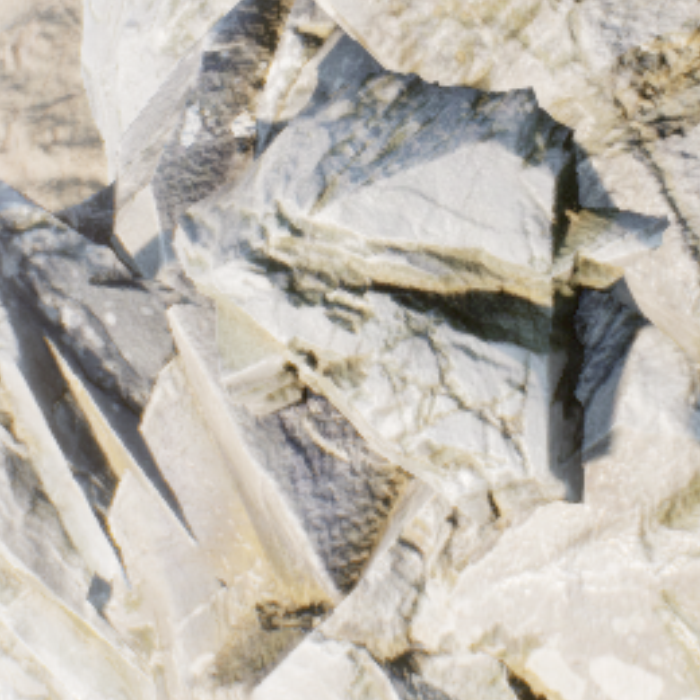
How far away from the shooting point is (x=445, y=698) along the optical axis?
1219 centimetres

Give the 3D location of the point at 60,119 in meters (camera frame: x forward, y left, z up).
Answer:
(28.04, 9.53, 7.67)

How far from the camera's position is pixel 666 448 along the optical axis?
10239 mm

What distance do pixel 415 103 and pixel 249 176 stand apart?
3092mm

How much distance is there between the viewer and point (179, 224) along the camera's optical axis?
13836mm

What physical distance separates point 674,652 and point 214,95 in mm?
10121

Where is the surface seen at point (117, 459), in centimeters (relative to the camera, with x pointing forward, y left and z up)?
(1525, 380, -162)

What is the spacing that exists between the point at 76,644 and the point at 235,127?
9952 millimetres

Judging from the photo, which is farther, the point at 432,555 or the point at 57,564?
the point at 57,564

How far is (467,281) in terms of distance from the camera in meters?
10.6

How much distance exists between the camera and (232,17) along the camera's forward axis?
13605mm

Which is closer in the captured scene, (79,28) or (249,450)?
(249,450)

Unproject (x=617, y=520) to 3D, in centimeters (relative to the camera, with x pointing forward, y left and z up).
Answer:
(1069, -318, -191)

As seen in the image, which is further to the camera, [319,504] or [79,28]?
[79,28]

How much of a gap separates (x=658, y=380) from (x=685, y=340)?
601 millimetres

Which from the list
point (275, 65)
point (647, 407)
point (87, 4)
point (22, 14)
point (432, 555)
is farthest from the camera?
point (22, 14)

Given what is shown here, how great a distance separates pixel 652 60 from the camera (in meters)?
9.22

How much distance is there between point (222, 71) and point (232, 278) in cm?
425

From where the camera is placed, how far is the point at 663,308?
32.2ft

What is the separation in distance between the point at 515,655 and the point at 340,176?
20.8ft

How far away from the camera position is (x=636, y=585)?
10725 millimetres

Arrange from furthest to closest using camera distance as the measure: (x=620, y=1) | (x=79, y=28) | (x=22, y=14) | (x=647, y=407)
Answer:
1. (x=22, y=14)
2. (x=79, y=28)
3. (x=647, y=407)
4. (x=620, y=1)

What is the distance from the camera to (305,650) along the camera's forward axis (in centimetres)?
1318
